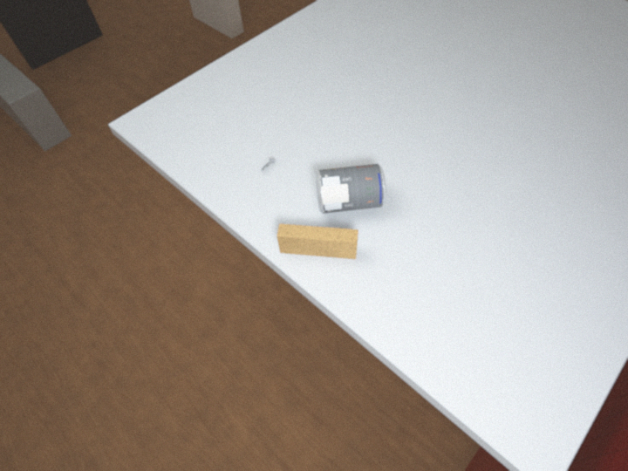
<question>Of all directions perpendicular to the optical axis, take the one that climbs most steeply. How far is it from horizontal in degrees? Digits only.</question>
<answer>34</answer>
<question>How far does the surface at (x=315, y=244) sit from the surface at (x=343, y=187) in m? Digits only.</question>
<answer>0.104</answer>
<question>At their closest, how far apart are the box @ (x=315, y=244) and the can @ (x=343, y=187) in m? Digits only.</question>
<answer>0.046</answer>
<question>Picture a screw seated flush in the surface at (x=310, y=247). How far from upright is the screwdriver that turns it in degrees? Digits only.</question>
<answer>90</answer>
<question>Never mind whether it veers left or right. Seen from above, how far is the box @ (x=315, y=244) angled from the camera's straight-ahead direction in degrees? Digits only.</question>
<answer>80</answer>
